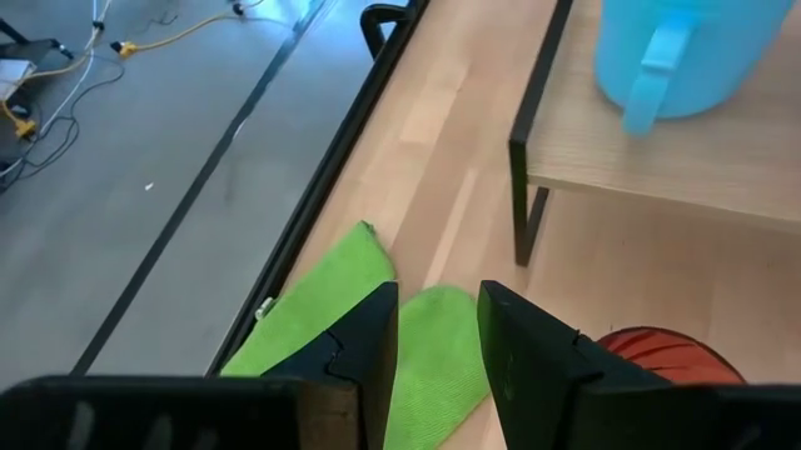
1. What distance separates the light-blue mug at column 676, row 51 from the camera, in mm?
176
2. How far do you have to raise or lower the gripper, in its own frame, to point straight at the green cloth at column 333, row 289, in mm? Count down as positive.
138
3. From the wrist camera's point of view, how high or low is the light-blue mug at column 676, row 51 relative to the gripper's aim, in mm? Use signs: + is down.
-69
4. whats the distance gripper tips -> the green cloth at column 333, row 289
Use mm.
307
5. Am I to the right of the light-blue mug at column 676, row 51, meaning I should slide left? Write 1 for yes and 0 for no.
0
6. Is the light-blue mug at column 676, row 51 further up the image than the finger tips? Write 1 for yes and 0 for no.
1
